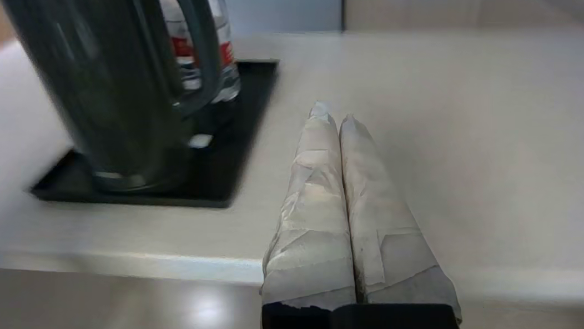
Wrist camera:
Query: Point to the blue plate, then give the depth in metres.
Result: I don't see the blue plate anywhere in the frame.
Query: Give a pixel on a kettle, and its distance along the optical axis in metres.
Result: (100, 69), 0.325 m
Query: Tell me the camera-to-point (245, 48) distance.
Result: The camera is 0.729 m from point (245, 48).
